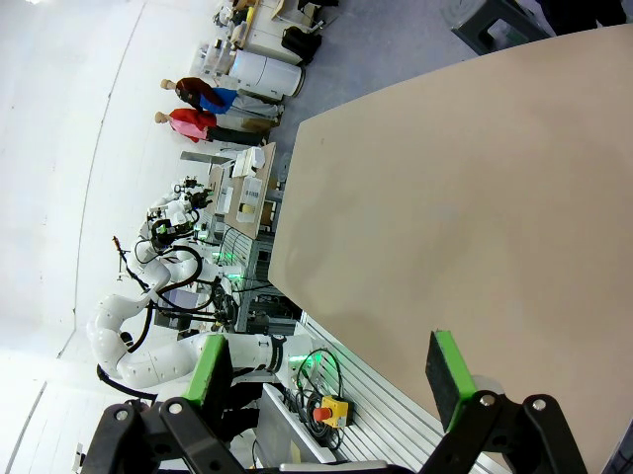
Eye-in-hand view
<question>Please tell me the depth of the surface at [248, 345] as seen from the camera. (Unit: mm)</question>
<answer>about 1081 mm</answer>
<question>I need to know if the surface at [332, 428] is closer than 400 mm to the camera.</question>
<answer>no</answer>
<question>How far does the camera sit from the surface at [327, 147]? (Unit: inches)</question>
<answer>about 40.2 in</answer>
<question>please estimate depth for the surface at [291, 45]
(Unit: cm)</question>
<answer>about 401.3 cm</answer>
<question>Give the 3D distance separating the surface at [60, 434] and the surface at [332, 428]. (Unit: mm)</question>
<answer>about 2914 mm</answer>
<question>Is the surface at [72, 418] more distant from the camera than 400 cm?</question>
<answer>no</answer>
